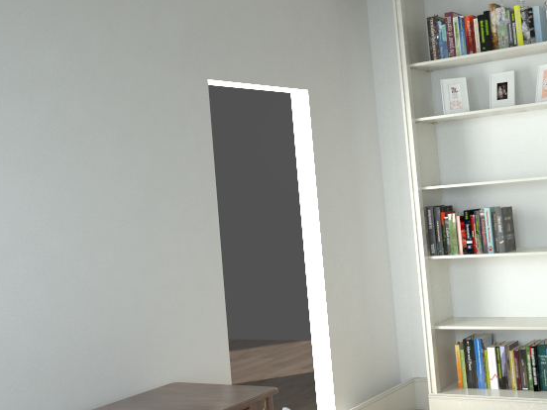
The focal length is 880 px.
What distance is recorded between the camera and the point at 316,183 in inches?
197

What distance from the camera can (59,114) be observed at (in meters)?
3.49

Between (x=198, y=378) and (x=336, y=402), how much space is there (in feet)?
3.99

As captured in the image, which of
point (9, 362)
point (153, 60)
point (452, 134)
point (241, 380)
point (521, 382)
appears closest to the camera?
point (9, 362)

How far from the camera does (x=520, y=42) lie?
16.0ft

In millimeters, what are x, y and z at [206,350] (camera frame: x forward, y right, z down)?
(4131, -305, 665)

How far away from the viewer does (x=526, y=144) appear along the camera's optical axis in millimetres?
5110

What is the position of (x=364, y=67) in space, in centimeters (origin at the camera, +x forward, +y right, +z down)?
(556, 58, -88)

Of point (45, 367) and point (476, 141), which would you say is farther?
point (476, 141)

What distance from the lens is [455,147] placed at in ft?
17.6

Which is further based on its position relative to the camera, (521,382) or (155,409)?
(521,382)

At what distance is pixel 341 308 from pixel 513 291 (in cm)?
104

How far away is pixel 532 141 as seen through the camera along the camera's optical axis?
5087mm

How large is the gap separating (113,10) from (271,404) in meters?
1.77

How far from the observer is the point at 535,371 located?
16.2 ft

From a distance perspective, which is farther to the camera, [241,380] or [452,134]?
[241,380]

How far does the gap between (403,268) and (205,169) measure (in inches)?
75.4

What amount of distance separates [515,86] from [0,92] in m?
3.08

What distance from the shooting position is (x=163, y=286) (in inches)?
154

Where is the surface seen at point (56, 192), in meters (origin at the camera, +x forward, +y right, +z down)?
(3.46, -0.84, -0.05)

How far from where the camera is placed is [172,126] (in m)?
4.03

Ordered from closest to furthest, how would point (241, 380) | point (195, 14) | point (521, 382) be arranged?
point (195, 14) < point (521, 382) < point (241, 380)

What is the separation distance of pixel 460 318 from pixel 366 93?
1.52 metres
